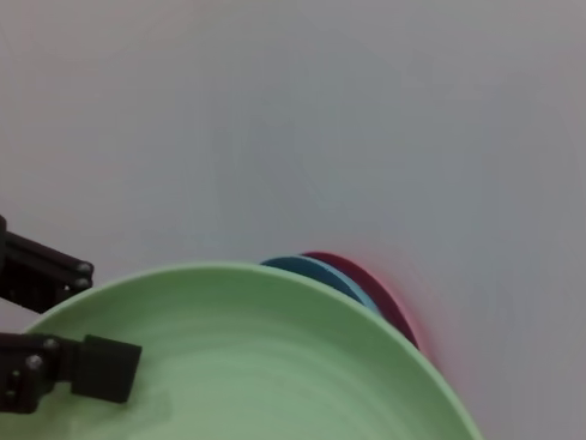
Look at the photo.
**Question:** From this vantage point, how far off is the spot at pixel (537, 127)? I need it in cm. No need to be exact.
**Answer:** 38cm

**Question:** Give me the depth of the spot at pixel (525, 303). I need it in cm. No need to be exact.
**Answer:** 41cm

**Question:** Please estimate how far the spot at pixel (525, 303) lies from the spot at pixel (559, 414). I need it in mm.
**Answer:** 69mm

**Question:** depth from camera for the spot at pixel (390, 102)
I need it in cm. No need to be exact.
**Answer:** 43cm

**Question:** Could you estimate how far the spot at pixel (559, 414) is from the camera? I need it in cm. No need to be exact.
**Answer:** 41cm

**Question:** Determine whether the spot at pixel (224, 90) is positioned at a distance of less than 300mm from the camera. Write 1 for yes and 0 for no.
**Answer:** 0

